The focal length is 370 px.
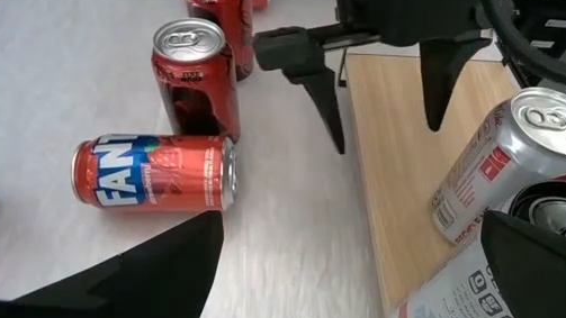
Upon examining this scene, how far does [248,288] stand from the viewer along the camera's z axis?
0.989 ft

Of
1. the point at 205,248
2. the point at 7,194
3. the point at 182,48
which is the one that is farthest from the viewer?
the point at 7,194

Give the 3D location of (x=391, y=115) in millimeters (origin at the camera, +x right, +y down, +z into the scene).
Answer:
(110, -45, 362)

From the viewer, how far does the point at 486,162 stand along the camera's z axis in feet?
0.71

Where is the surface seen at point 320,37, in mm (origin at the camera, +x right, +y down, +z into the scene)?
(24, -78, 234)

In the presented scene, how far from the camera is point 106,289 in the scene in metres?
0.06

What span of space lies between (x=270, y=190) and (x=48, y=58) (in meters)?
0.31

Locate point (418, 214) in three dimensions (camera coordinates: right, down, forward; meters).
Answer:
(0.114, 0.047, 0.298)

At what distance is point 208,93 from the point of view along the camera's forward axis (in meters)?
0.30

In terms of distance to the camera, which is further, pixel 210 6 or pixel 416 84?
pixel 416 84

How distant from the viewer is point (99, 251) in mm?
316

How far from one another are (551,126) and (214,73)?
0.23 m

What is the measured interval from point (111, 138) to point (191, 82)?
81 millimetres

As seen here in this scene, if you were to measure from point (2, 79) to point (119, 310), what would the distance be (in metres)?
0.47

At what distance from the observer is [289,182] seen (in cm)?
36.3

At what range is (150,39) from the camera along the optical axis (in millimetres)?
479

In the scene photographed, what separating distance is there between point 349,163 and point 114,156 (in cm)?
21.7

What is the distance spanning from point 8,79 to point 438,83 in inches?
17.69

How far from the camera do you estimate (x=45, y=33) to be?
1.560ft

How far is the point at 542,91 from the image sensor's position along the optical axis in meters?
0.21

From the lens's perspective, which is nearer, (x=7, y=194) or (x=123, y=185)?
(x=123, y=185)

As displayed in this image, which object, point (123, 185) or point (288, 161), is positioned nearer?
point (123, 185)

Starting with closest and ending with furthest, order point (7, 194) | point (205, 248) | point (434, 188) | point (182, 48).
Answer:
point (205, 248), point (182, 48), point (434, 188), point (7, 194)
